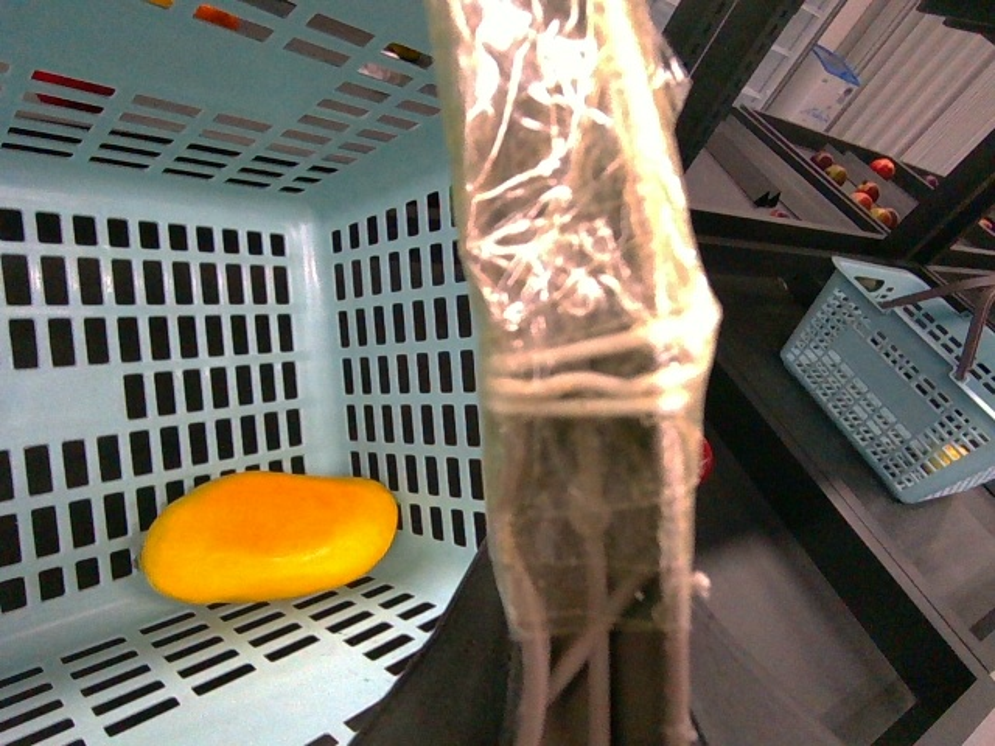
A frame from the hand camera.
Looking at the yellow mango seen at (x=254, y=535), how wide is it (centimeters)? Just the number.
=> 6.4
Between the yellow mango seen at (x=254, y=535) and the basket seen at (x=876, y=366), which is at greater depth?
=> basket
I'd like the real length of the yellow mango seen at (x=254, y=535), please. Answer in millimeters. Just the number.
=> 114
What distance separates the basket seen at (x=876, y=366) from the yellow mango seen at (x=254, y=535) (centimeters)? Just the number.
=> 95.5
